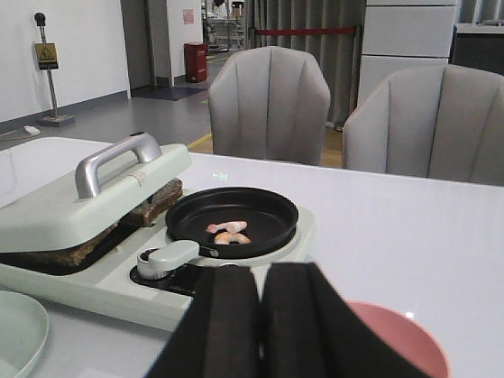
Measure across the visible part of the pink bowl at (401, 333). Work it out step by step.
Actual size ≈ 9.4 cm
Edge pixels: (360, 301), (449, 370)
Apparent size = √((449 − 360)² + (370 − 301)²) = 113 px
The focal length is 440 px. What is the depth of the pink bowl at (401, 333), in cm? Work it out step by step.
Depth = focal length × actual size ÷ apparent size = 440 × 9.4 ÷ 113 = 36.6 cm
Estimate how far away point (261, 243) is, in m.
0.49
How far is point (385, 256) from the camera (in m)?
0.61
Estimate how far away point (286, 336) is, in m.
0.08
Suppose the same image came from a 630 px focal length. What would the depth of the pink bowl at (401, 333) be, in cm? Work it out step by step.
Depth = focal length × actual size ÷ apparent size = 630 × 9.4 ÷ 113 = 52.4 cm
